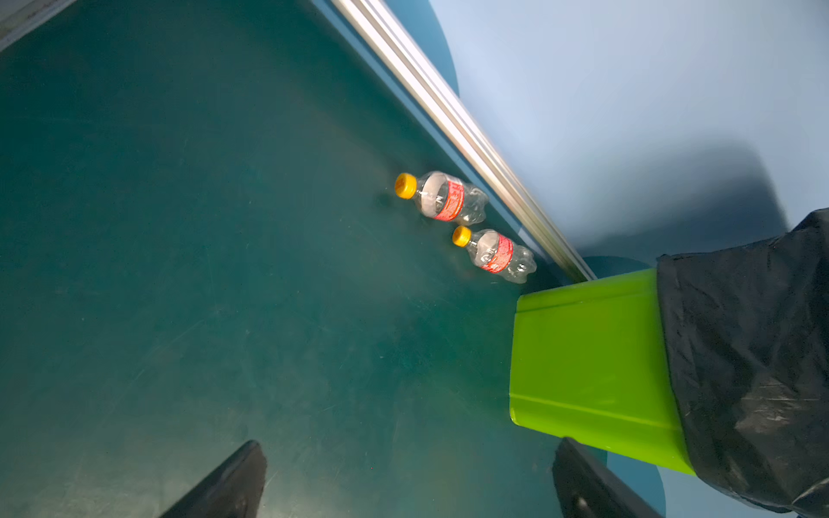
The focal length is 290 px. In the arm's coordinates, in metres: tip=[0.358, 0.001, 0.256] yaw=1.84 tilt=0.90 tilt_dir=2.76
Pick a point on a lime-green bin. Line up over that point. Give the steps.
Lime-green bin: at (583, 358)
Where the gripper would land: (254, 375)
Error right in the picture ≈ 0.416 m
Error up in the picture ≈ 0.003 m
Picture right, in the arm's axes = (cos(yaw), sin(yaw)) = (cos(1.84), sin(1.84)) = (-0.266, 0.964)
Picture up, in the arm's axes = (-sin(yaw), cos(yaw)) = (-0.964, -0.266)
Move = error right × picture right + error up × picture up = 0.416 × (-0.266, 0.964) + 0.003 × (-0.964, -0.266) = (-0.114, 0.400) m
Target = tip + move = (0.358, 0.001) + (-0.114, 0.400) = (0.244, 0.401) m
Distance to move = √((-0.114)² + 0.400²) = 0.416 m
Lined up already (within 0.02 m)? 0.416 ≥ 0.02, so no
